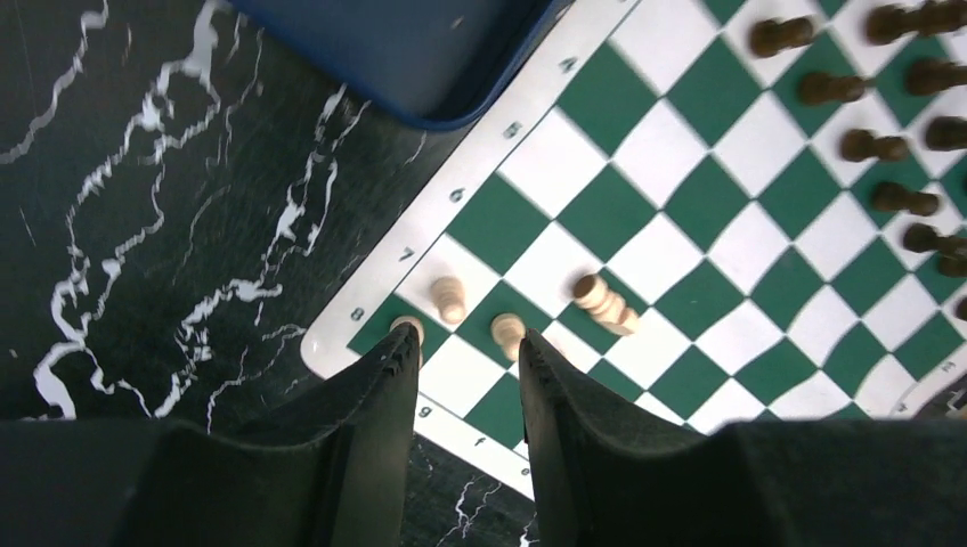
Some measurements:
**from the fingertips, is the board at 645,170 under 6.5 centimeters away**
no

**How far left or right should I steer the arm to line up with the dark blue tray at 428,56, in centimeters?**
left: 1.7 centimeters

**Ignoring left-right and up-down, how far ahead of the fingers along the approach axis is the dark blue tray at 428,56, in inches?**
4.6 inches

